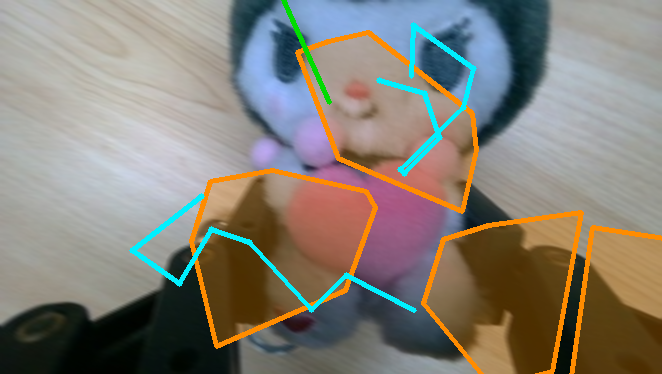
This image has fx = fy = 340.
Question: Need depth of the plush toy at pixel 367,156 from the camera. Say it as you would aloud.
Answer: Three inches.

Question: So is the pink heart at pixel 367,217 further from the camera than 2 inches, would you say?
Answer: Yes.

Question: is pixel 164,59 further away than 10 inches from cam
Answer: No.

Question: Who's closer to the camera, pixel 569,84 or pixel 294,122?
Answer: Pixel 294,122.

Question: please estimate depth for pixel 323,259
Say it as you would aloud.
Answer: Three inches.

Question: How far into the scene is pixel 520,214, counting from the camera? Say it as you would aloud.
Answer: Six inches.

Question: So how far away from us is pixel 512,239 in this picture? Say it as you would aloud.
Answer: Three inches.

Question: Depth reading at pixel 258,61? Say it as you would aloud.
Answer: Three inches.

